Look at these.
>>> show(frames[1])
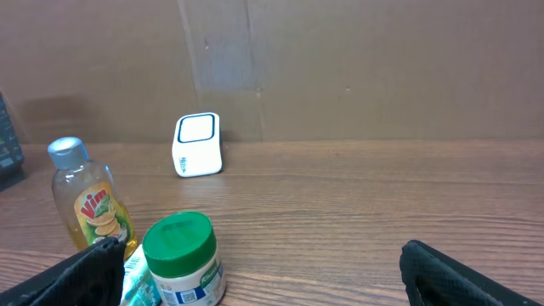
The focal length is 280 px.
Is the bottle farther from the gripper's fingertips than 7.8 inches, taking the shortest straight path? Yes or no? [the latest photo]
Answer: yes
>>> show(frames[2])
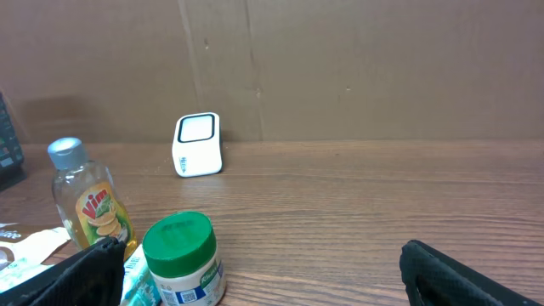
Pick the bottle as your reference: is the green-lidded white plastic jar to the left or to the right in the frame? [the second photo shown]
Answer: right
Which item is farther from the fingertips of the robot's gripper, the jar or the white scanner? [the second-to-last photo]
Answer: the white scanner
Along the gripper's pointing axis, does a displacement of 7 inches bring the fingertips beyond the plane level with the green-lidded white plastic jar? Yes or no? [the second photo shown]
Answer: yes
